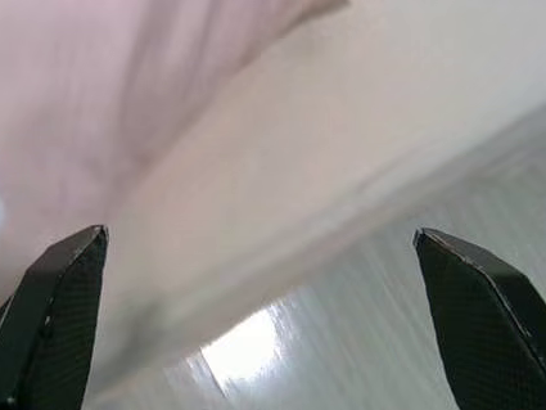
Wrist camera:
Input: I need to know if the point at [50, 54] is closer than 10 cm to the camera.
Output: nope
